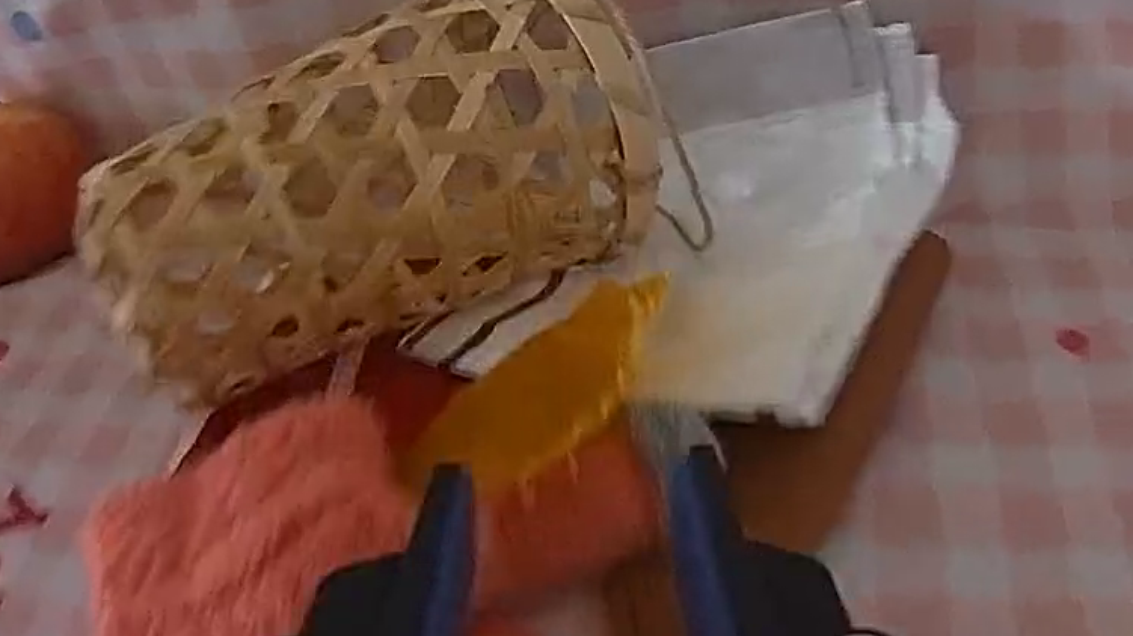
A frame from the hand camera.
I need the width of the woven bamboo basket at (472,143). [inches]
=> 3
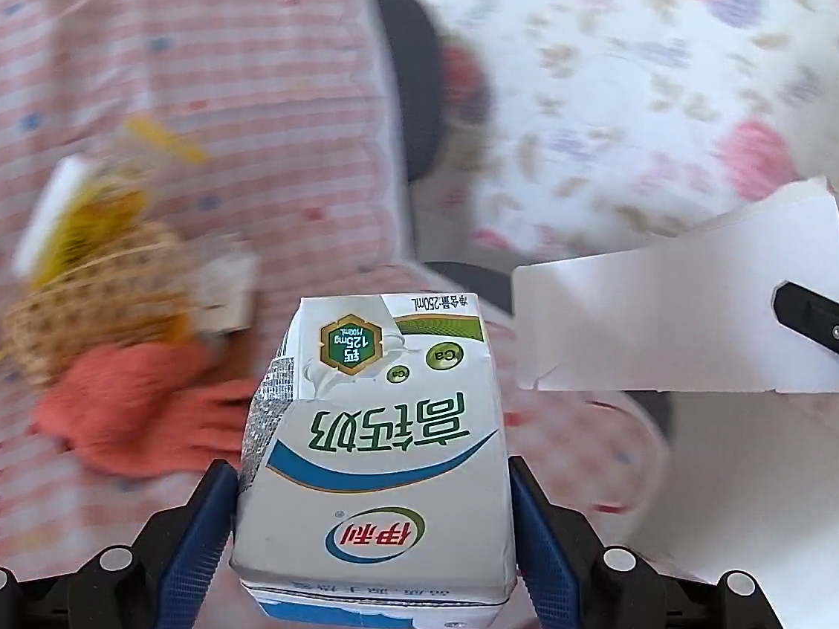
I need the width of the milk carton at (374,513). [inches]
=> 3
